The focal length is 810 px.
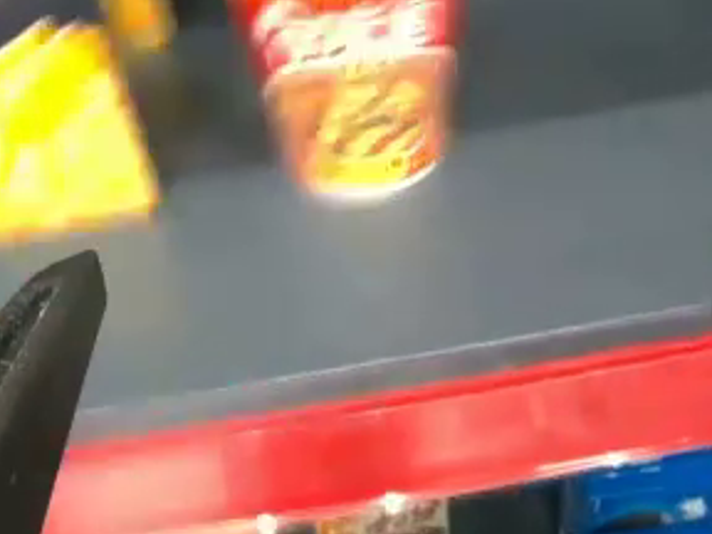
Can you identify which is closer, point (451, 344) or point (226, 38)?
point (451, 344)

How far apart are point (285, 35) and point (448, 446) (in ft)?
0.483

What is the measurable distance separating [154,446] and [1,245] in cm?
12.5

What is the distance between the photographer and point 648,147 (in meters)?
0.339

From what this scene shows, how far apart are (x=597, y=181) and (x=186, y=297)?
6.57 inches

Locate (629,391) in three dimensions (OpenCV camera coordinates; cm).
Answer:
(8.9, 4.1, 26.3)

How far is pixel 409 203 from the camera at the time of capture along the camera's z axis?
32.4 centimetres

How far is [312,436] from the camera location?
0.254m

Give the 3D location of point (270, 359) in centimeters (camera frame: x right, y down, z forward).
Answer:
(-2.9, 3.1, 27.0)

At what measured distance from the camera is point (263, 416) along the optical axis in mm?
258

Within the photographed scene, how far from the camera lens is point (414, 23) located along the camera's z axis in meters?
0.278

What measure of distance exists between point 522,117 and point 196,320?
6.81 inches

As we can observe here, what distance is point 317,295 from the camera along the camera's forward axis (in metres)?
0.290

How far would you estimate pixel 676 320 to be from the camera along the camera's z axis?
10.57 inches

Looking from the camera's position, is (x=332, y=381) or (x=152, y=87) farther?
(x=152, y=87)

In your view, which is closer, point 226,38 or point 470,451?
point 470,451

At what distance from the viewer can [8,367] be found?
0.316ft

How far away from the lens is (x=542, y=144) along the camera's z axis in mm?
346

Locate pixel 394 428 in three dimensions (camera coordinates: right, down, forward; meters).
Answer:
(0.012, 0.052, 0.258)

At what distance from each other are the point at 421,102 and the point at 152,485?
0.166 meters

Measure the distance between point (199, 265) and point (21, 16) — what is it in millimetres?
103
